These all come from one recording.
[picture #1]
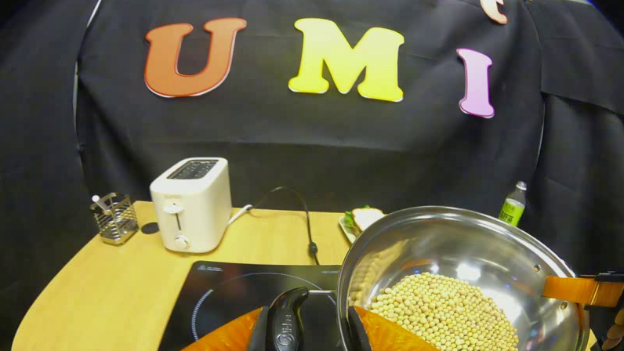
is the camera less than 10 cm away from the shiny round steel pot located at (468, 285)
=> No.
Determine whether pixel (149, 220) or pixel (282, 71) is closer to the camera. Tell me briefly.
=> Pixel (149, 220) is nearer the lens.
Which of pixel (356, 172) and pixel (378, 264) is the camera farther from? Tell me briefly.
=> That's pixel (356, 172).
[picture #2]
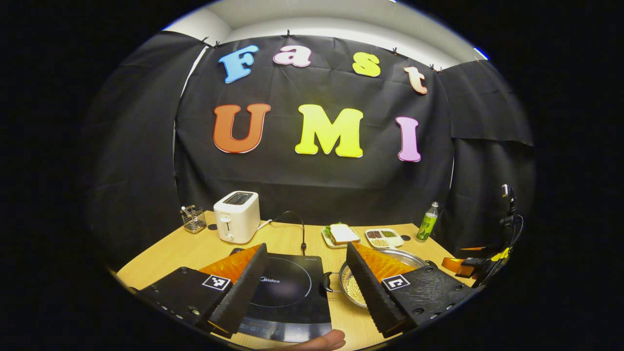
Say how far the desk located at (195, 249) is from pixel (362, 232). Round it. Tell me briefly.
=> About 66 cm apart.
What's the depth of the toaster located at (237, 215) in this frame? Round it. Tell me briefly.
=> 43 cm.
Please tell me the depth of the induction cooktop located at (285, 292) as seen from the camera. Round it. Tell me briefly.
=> I'd estimate 23 cm.
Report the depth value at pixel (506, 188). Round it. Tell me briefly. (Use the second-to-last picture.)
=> It's about 71 cm away.
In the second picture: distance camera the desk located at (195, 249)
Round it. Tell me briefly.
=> Close to 35 cm.
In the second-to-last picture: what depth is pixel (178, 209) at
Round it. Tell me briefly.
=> Roughly 38 cm from the viewpoint.
